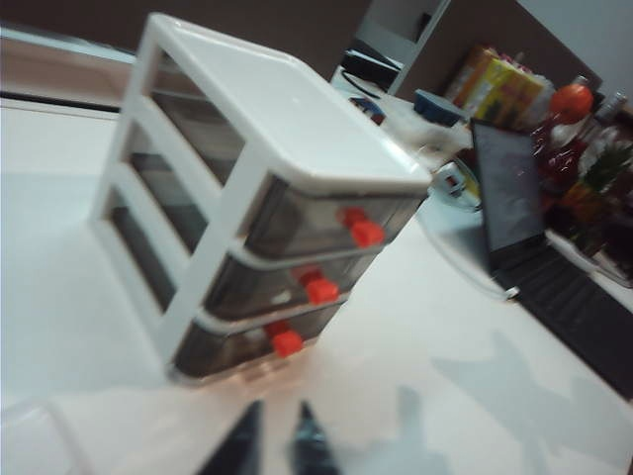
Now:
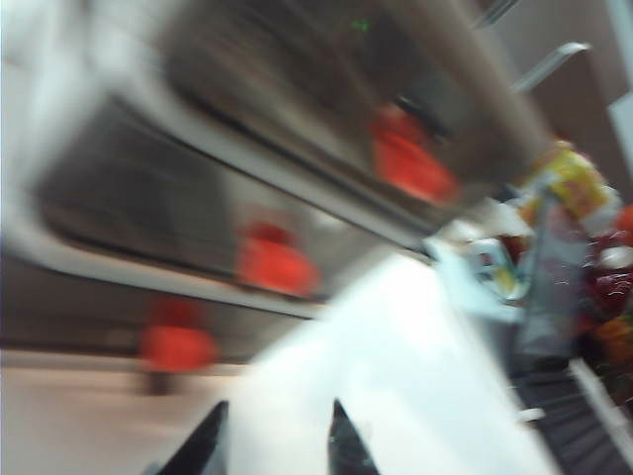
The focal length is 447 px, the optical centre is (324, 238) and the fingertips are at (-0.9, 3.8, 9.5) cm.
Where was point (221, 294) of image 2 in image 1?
[296, 312]
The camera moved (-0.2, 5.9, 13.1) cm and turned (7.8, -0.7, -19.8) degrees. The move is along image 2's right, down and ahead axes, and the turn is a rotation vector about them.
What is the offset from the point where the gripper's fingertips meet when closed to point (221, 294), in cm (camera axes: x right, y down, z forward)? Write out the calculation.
Match in image 1: (296, 312)
Lens distortion: small
With the camera's turn undone = (296, 312) rotated by (-7.8, 0.7, 19.8) degrees = (266, 361)
Shift in y = 361 - 294 = 67 px
Pixels from centre = 361 - 238 = 123 px
Depth = (focal length * move down - pixels from centre * move ahead) / shift = (447 * 5.9 - 123 * 13.1) / 67 = (2637.3 - 1611.3) / 67 = 1026 / 67 = 15.3 cm
Right of the camera = (x - centre x) * depth / focal length = (221 - 324) * 15.3 / 447 = -3.5 cm
Down from the camera = (y - centre y) * depth / focal length = (294 - 238) * 15.3 / 447 = 1.9 cm
From the fingertips = (right, down, depth) - fingertips = (-3.5, 1.9, 15.3) - (-0.9, 3.8, 9.5) = (-2.6, -1.9, 5.8) cm
Between the fingers? no
